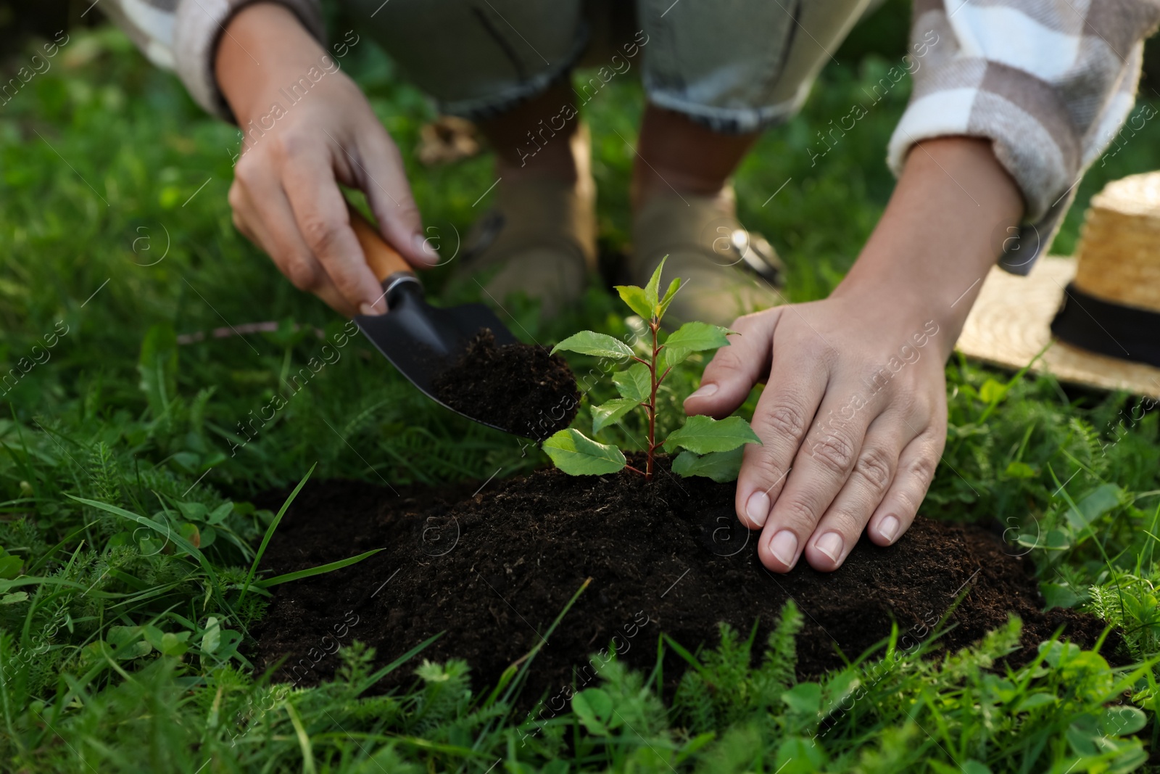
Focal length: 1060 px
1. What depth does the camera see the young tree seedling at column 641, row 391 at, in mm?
The estimated depth of the young tree seedling at column 641, row 391 from the camera is 577 mm.
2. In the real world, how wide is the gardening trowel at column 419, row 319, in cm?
A grasp on the gardening trowel at column 419, row 319 requires a jaw opening of about 7.1 cm.
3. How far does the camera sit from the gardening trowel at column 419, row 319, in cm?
The camera is separated from the gardening trowel at column 419, row 319 by 67.9 cm.
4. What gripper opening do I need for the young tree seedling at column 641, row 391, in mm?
The young tree seedling at column 641, row 391 measures 110 mm across.
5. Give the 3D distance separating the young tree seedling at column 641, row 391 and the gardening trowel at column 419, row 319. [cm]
A string stretched from the young tree seedling at column 641, row 391 to the gardening trowel at column 419, row 319 would measure 17.7 cm.
